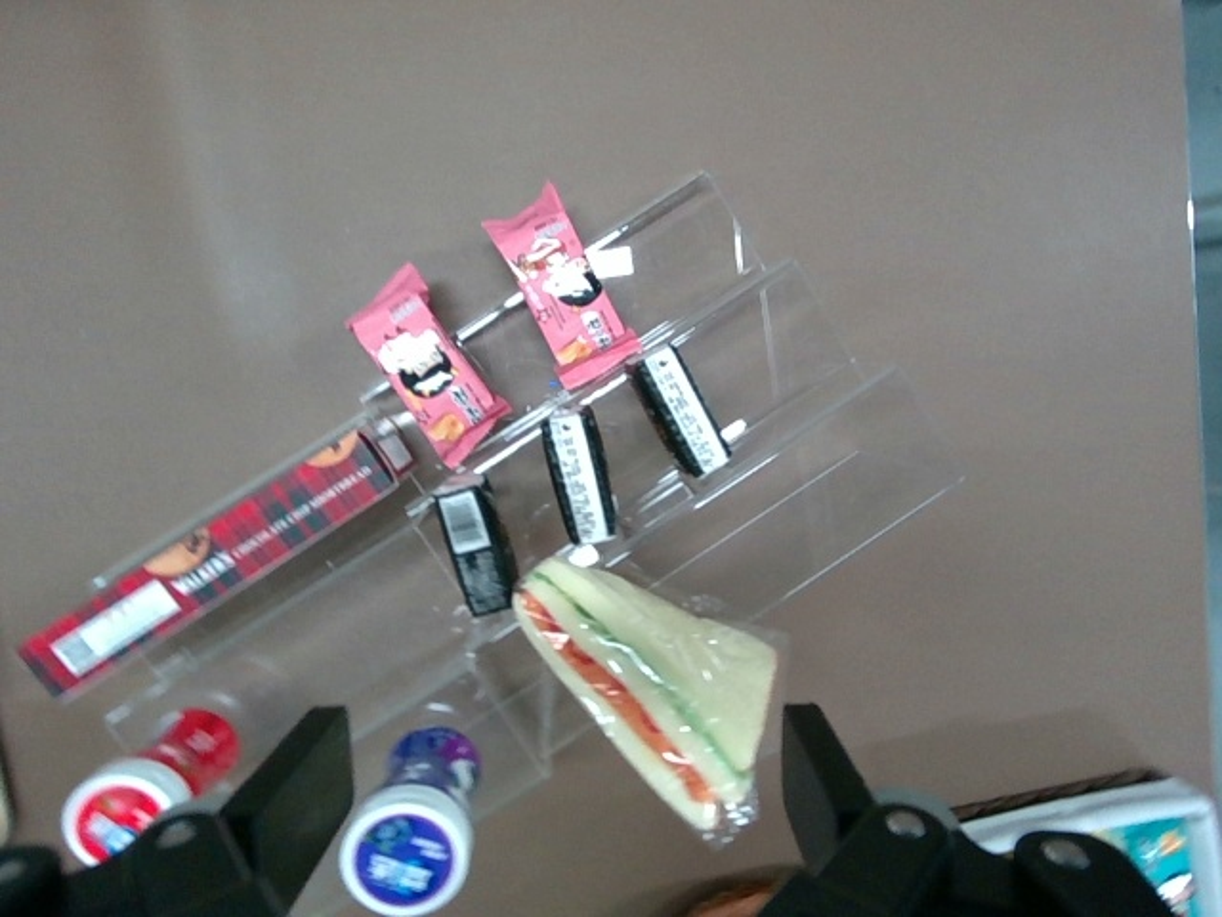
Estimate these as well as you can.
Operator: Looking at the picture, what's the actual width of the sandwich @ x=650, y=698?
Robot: It's about 8.2 centimetres across.
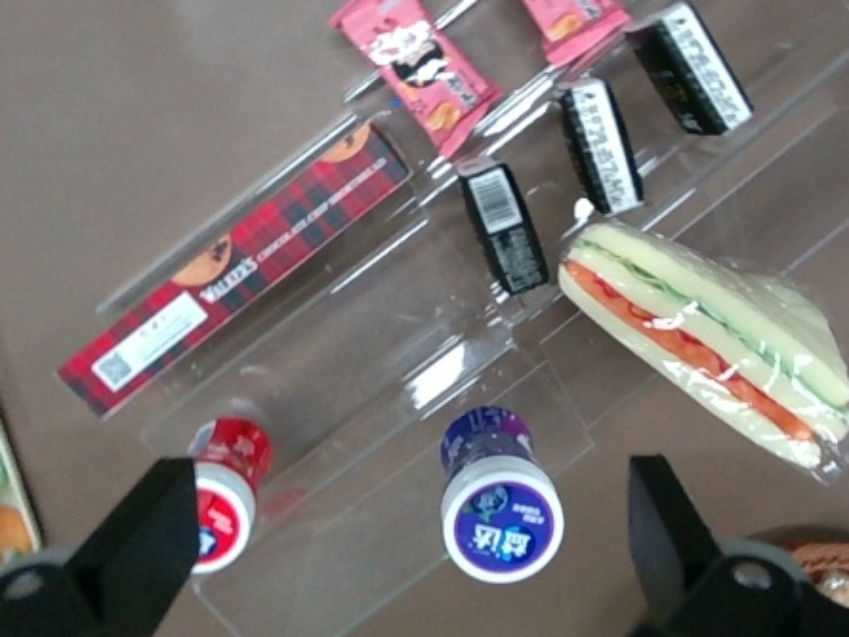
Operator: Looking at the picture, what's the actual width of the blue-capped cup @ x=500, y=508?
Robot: It's about 5.1 centimetres across.
